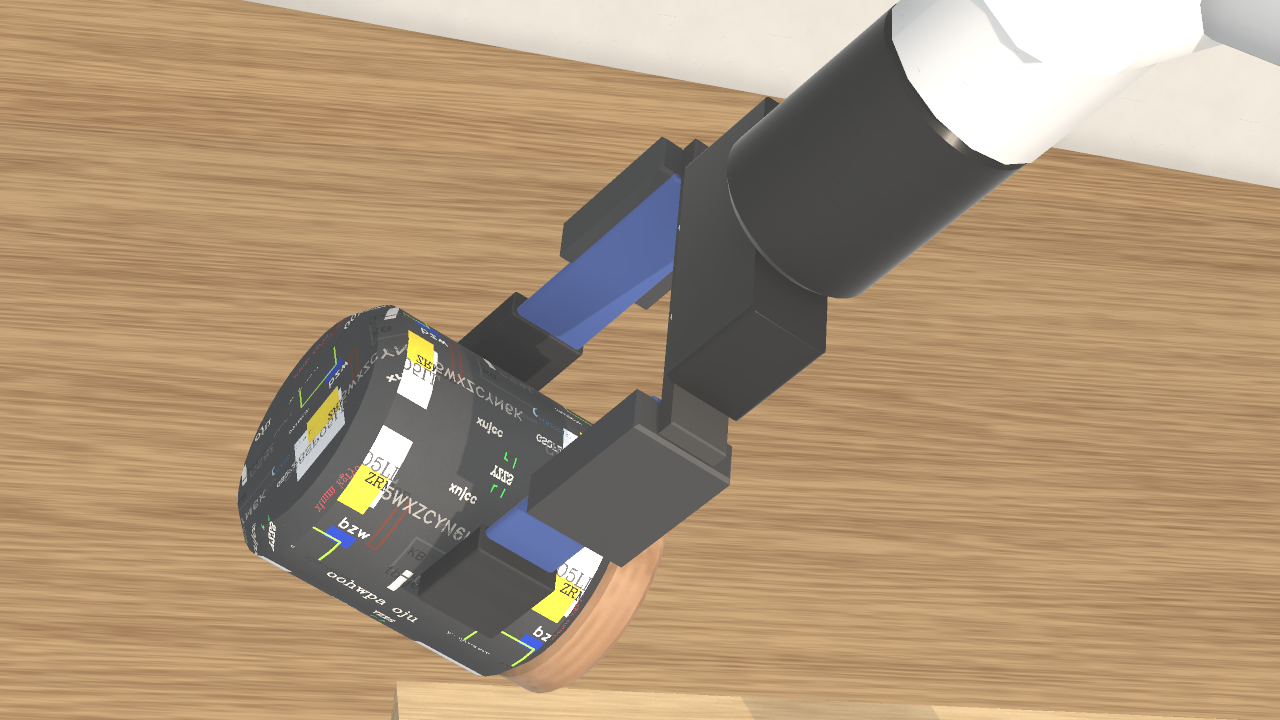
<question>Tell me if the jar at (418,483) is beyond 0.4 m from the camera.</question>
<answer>yes</answer>
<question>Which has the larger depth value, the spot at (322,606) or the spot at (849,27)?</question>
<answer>The more distant is the spot at (849,27).</answer>
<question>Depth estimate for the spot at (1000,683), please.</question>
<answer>Estimated at 2.94 m.</answer>
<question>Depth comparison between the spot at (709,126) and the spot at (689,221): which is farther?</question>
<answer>The spot at (709,126), it's more distant.</answer>
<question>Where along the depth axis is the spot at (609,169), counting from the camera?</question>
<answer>I'd estimate 3.74 m.</answer>
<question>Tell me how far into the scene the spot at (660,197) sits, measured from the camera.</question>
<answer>Somewhere near 0.83 m.</answer>
